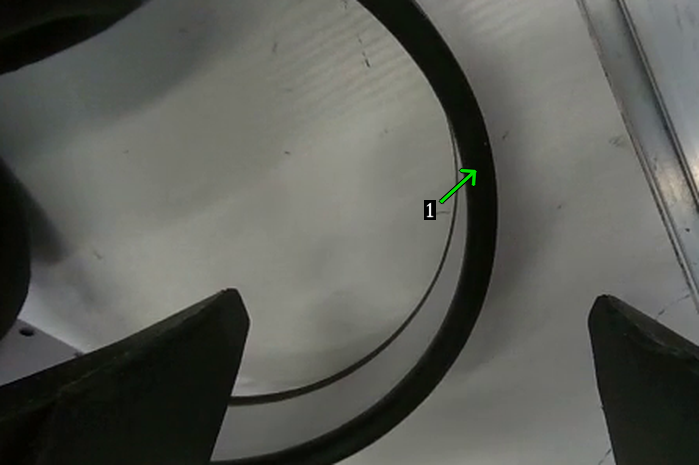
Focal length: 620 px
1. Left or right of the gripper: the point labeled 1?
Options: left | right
right
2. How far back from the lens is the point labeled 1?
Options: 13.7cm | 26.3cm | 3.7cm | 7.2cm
13.7cm
